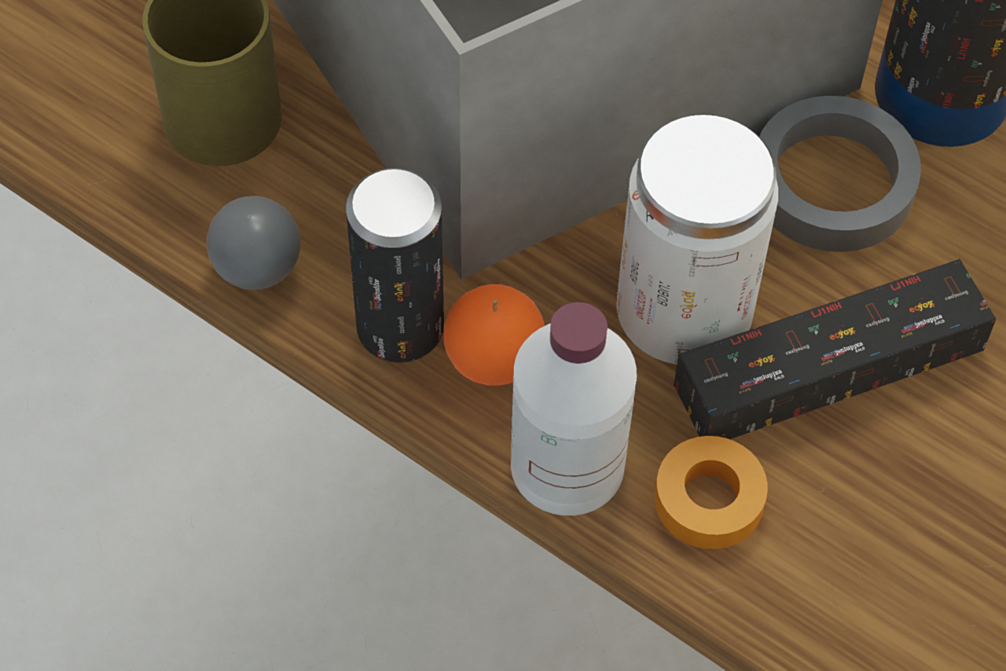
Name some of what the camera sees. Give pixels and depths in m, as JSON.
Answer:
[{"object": "bottle", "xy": [571, 412], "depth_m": 1.141}, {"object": "box", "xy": [833, 352], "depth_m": 1.252}]

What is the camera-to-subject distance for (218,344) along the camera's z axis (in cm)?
234.0

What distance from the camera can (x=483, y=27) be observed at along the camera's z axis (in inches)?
55.89

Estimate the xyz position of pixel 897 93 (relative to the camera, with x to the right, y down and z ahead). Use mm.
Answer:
(251, -154, 1361)

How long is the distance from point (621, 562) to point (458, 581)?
989 mm

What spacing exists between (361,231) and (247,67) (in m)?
0.172

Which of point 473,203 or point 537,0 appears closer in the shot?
point 473,203

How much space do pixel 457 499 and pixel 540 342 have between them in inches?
43.75

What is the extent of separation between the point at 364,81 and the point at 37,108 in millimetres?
225

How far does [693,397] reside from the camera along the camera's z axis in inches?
49.22

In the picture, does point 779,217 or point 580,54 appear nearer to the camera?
point 580,54

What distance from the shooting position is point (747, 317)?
1.270 m

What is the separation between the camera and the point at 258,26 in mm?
1337

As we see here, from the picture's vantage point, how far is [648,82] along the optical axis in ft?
4.117

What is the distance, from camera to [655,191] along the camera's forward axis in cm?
117.4

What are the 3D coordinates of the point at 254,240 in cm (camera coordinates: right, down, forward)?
(-14.7, -5.6, 127.0)

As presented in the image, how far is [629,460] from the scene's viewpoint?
4.123 ft

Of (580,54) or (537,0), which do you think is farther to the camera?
(537,0)
